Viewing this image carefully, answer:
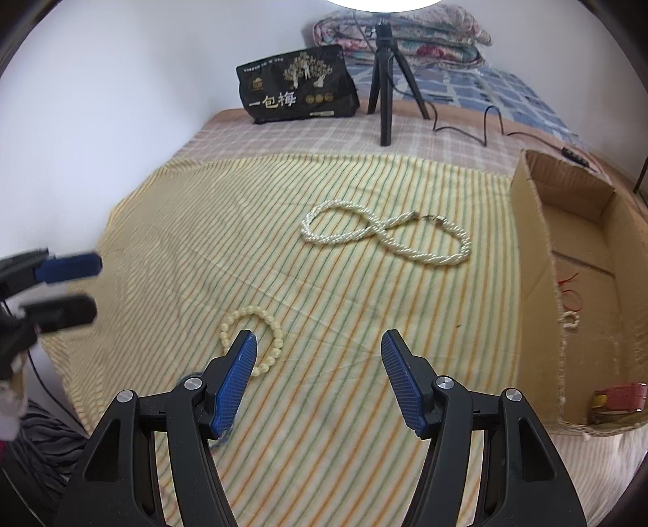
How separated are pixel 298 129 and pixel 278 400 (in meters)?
0.425

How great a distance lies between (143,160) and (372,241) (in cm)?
54.0

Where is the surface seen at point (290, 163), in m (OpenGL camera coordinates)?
(-0.041, 0.149, -0.330)

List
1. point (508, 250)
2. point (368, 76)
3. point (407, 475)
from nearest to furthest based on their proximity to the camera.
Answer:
point (407, 475)
point (508, 250)
point (368, 76)

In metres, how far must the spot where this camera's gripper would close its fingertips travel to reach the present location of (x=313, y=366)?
0.054

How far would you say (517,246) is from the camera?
0.183 metres

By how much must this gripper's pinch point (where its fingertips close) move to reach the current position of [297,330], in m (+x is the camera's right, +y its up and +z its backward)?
(-0.017, -0.011, -0.060)

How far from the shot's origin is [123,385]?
0.187m

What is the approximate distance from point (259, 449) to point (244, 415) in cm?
3.0

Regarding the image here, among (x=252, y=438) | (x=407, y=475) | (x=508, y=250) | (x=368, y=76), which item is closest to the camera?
(x=407, y=475)

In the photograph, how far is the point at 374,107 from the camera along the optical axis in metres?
0.396

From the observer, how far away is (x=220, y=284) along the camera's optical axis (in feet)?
0.764

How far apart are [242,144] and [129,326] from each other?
0.361m

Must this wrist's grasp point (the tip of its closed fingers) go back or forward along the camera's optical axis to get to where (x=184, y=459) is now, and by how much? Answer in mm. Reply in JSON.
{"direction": "back", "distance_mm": 87}

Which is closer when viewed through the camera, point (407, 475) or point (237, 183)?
point (407, 475)

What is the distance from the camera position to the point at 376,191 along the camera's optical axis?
0.851 ft

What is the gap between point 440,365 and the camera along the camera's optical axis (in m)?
0.151

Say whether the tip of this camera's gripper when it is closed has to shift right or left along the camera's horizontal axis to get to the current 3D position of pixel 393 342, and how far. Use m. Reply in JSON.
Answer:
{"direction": "right", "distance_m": 0.032}

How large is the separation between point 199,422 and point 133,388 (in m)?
0.214

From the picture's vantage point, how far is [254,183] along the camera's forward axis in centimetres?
31.7

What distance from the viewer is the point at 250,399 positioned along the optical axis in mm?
165

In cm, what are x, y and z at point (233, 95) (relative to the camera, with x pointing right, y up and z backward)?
(-25.9, 52.7, -58.7)

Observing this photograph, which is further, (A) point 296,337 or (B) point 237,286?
(B) point 237,286

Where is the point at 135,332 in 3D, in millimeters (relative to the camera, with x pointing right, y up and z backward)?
(-210, -72, -223)

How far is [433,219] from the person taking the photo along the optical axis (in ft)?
0.728

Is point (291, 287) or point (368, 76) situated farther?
point (368, 76)

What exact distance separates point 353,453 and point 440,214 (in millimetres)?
223
